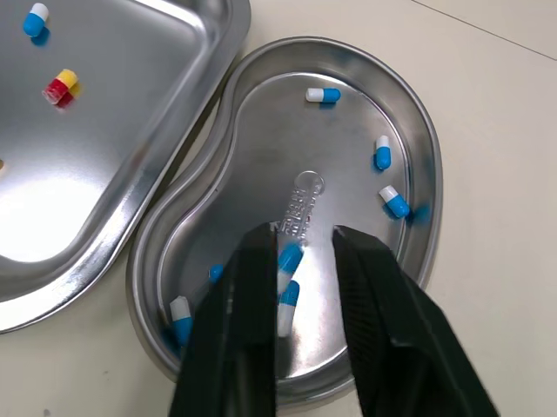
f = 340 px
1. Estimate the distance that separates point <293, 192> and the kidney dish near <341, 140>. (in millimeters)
43 millimeters
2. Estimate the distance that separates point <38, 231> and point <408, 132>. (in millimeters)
187 millimeters
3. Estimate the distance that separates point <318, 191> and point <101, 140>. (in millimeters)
114 millimeters
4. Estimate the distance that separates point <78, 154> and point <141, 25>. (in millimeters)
88 millimeters
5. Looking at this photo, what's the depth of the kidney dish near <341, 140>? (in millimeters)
190 millimeters from the camera.
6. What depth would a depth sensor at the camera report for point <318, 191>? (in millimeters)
Maybe 179 millimeters.
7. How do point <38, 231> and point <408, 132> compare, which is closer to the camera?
I'd say point <38, 231>.
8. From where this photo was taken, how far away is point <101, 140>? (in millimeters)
I'd estimate 170 millimeters.
